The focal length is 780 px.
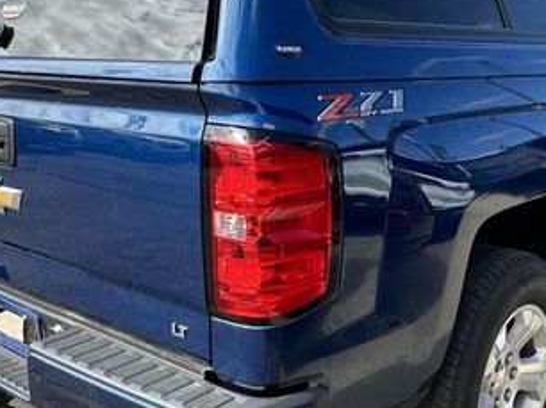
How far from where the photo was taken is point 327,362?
6.48 ft

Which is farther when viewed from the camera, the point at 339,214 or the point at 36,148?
the point at 36,148

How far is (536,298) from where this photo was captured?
8.62ft

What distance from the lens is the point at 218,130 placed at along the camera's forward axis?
182 centimetres

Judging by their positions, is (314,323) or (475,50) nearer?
(314,323)

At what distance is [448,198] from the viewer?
2173 millimetres

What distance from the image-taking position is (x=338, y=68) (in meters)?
1.93

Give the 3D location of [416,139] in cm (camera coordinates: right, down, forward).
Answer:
(39, -17, 209)

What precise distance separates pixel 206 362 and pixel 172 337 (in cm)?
12

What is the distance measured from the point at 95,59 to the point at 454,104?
1.01 m

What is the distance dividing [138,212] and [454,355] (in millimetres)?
1039

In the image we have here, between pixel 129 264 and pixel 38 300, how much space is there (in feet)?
1.74

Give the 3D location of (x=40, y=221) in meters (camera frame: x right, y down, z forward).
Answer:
(-0.67, 0.05, 2.34)

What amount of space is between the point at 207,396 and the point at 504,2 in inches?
68.3

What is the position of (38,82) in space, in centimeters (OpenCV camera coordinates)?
(-66, -34, 224)

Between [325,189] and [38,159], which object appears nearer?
[325,189]

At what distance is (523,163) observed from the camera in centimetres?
248

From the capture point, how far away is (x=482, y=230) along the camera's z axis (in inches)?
109

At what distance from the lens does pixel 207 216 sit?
1.87 meters

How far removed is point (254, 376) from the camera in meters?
1.89

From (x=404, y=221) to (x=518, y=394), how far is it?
43.7 inches
